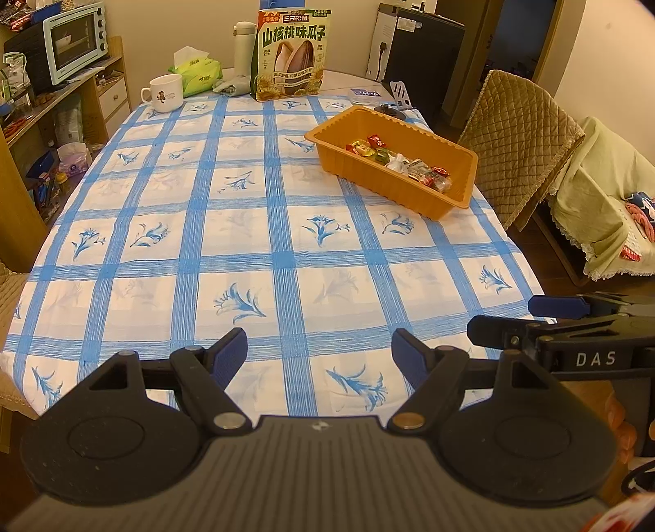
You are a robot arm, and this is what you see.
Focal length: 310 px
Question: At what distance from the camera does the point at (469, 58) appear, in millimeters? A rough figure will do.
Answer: 2148mm

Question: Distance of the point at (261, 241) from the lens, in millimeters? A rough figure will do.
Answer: 395mm

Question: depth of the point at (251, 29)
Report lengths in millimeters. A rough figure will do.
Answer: 708mm

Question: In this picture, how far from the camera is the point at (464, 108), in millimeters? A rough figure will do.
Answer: 2617mm

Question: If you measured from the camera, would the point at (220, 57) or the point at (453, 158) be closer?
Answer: The point at (453, 158)

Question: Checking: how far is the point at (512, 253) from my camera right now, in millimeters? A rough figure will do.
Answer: 449mm

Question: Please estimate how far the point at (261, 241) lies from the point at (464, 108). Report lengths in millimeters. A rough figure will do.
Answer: 3108mm

